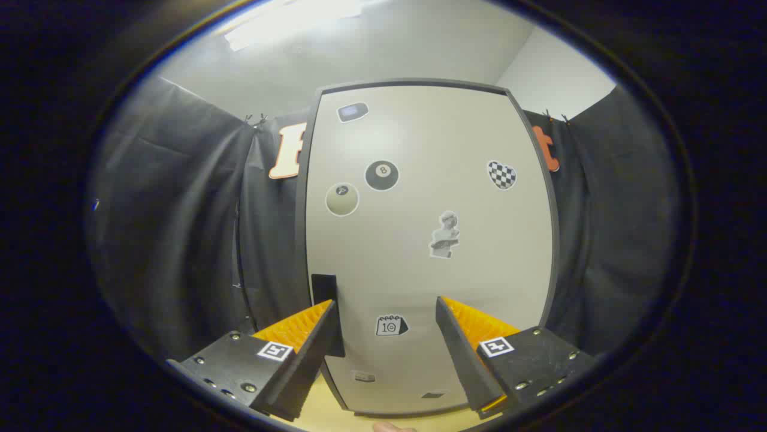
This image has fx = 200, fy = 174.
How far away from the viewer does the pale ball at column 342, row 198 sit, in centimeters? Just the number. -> 23.4
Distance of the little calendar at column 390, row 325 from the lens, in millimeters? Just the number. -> 207
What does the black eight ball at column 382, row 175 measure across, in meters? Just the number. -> 0.040
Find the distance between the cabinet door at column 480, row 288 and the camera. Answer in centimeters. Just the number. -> 20.6
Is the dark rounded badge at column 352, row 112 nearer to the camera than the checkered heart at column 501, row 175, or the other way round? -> checkered heart
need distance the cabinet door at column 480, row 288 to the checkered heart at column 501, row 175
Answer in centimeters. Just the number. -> 16.9
